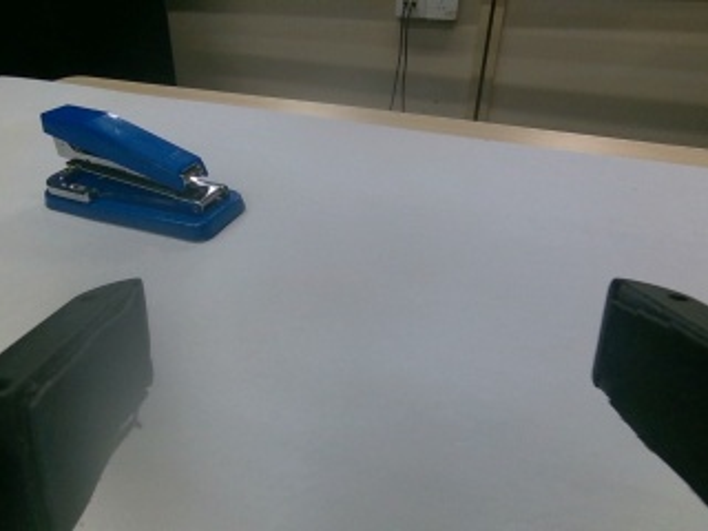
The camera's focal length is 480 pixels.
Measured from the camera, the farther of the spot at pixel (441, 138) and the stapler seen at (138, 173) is the spot at pixel (441, 138).
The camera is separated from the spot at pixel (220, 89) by 64.6 inches.
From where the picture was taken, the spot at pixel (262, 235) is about 11.0 inches away.
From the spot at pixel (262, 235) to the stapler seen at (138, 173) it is 3.4 inches.
